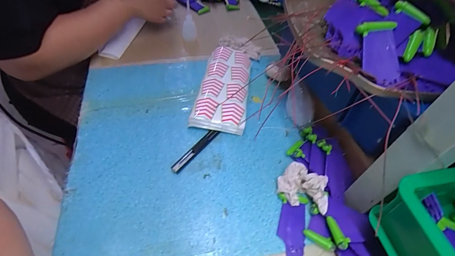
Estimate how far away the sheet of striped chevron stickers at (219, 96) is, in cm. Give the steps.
Edge pixels: (229, 47), (215, 130)
Real size ≈ 17.4 cm
Size in the image = sqrt((229 - 215)^2 + (130 - 47)^2) = 84 px
Focal length ≈ 250 px
Depth = focal length * real size / size in the image = 250 * 17.4 / 84 = 51.8 cm
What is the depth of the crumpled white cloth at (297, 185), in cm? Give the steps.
Edge pixels: (292, 162), (324, 215)
Real size ≈ 9.3 cm
Size in the image = sqrt((324 - 292)^2 + (215 - 162)^2) = 62 px
Depth = focal length * real size / size in the image = 250 * 9.3 / 62 = 37.5 cm
